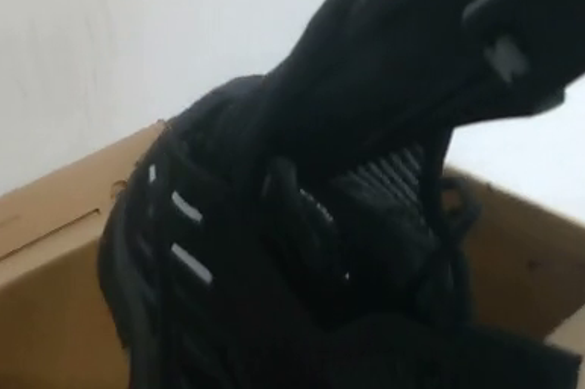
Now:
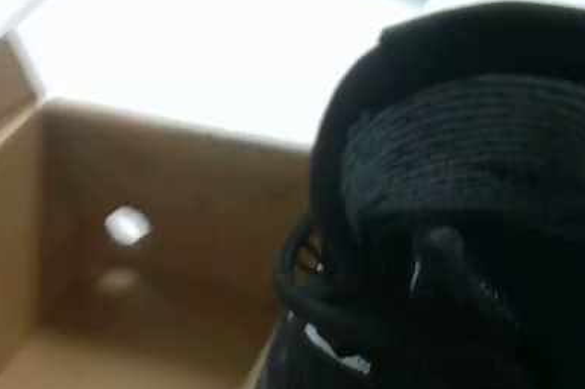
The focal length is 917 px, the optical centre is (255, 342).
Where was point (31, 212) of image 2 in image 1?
hidden
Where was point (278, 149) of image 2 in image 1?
[558, 214]
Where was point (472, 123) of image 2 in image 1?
moved
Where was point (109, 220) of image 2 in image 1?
hidden
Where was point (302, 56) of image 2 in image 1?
out of view
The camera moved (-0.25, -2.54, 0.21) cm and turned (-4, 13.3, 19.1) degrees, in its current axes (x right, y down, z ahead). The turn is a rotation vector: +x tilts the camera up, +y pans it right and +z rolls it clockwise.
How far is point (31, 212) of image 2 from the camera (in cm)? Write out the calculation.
Same point in image 1: hidden, so can't triangulate
Depth by eye ≈ 56.2 cm
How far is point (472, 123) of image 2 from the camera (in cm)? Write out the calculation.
Same point in image 1: it moved, so can't triangulate
Depth by eye ≈ 14.5 cm
